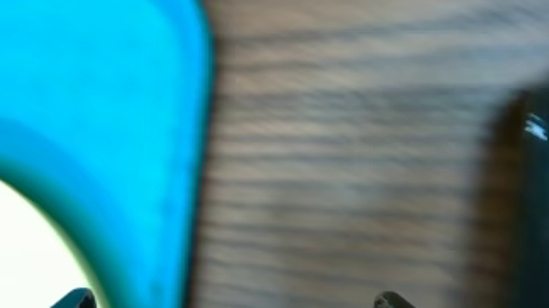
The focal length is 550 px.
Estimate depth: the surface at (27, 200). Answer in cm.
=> 19.6
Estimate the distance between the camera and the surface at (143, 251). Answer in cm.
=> 19.6
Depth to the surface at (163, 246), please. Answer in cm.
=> 19.3
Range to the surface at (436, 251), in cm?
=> 17.6
